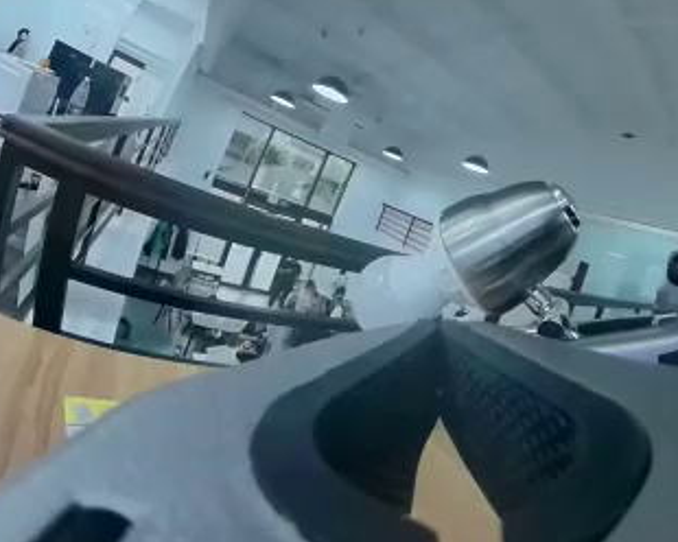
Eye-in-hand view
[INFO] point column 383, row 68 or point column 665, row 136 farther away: point column 383, row 68
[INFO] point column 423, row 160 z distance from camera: 781 cm
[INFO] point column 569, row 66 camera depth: 291 cm
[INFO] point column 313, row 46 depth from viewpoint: 557 cm
